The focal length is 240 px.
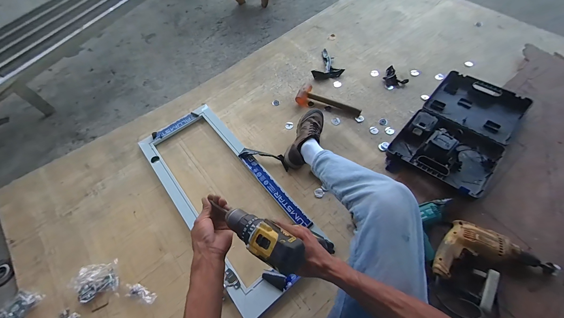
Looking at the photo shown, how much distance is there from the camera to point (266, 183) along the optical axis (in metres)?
0.86

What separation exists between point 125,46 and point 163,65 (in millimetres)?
353

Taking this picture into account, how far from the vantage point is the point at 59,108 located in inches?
45.51

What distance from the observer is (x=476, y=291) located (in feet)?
2.09

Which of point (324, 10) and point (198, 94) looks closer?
point (198, 94)

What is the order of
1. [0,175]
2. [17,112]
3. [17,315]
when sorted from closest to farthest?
[17,315] → [0,175] → [17,112]

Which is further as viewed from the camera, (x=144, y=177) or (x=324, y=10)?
(x=324, y=10)

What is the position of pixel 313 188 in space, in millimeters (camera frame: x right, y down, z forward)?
(112, 105, 860)

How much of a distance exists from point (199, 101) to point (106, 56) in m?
0.75

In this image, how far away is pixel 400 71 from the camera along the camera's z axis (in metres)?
1.11

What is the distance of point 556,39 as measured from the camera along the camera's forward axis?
3.461 ft

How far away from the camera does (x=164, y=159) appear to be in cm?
95.7

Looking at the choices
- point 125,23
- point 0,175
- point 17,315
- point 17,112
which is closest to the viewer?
point 17,315

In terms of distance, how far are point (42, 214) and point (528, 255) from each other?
5.139ft

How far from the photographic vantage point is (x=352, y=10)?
1.35m

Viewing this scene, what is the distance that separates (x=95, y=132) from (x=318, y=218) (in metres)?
1.06

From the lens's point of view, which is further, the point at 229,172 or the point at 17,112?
the point at 17,112

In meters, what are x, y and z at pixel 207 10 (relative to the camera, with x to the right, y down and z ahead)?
(-0.491, -0.973, 1.561)

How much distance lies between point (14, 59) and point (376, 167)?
71.34 inches

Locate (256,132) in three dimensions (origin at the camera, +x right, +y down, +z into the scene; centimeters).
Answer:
(-10.7, -11.3, 101.1)

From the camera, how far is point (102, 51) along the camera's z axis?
1.40 meters

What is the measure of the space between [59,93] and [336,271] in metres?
1.57

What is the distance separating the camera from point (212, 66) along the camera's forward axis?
124.3 centimetres
